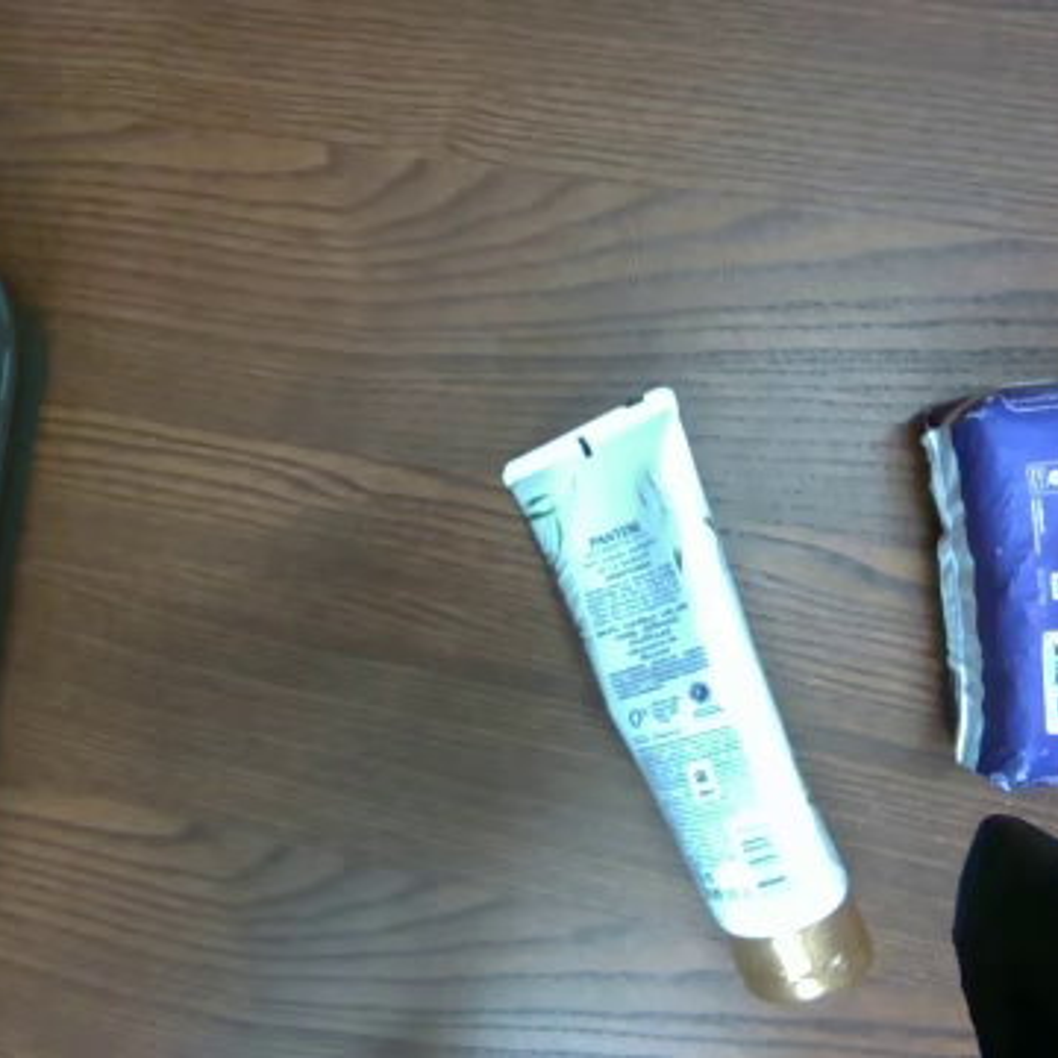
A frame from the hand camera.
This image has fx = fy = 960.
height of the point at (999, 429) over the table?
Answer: ~53 millimetres.
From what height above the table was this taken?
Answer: ~380 millimetres.
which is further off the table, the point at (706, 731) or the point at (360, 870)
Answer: The point at (706, 731).
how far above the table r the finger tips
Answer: ~286 millimetres.
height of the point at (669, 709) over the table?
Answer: ~40 millimetres.
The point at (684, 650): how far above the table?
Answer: ~41 millimetres.
